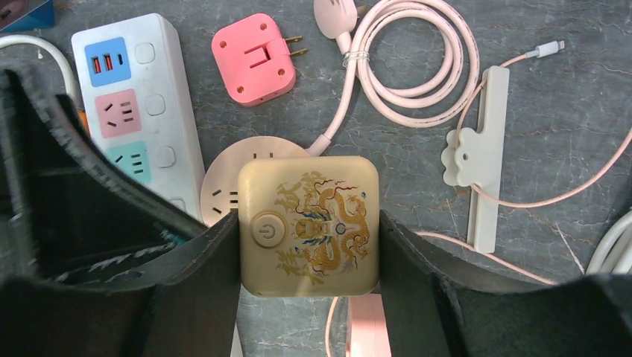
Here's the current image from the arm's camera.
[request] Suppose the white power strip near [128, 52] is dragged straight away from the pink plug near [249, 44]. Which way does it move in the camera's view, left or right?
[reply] Left
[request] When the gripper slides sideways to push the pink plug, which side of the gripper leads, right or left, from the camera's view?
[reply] Left
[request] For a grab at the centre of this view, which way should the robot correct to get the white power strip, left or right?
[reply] Left
